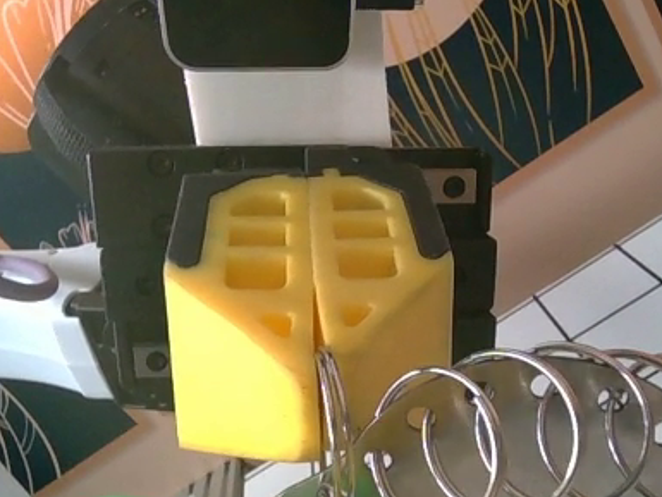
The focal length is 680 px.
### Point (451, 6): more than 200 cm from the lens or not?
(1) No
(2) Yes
(1) No

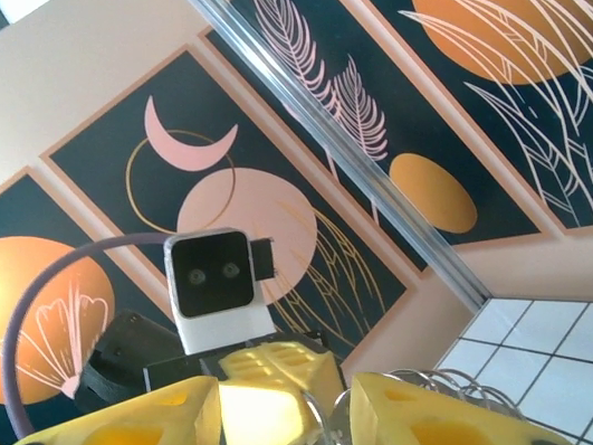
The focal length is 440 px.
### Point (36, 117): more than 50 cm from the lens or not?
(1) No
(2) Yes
(2) Yes

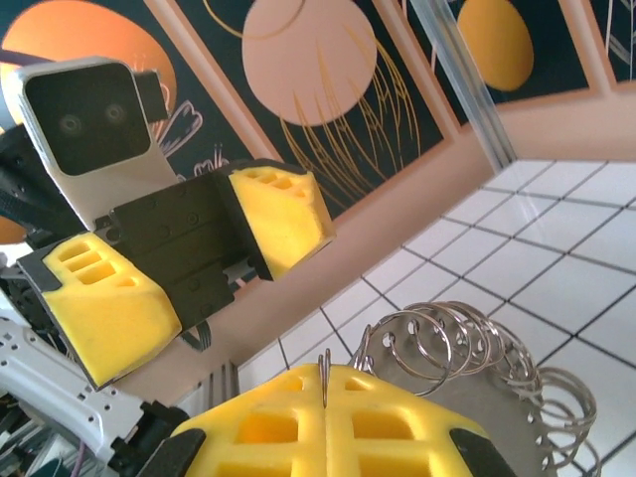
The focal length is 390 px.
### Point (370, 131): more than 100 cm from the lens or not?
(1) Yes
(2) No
(2) No

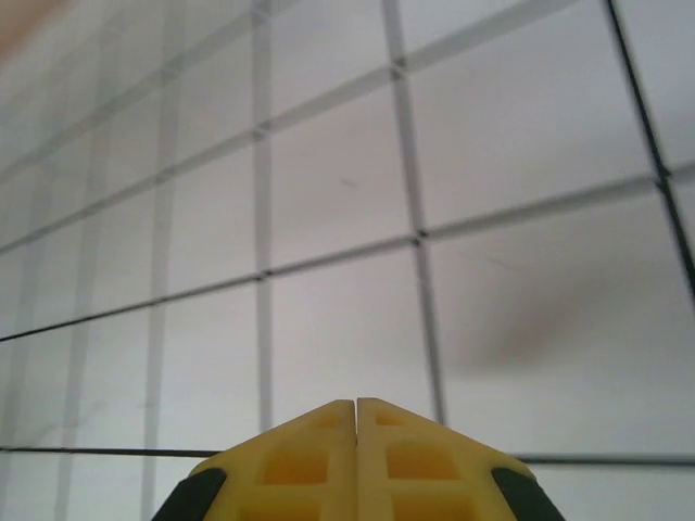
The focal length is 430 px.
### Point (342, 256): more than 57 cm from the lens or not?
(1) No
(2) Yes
(1) No

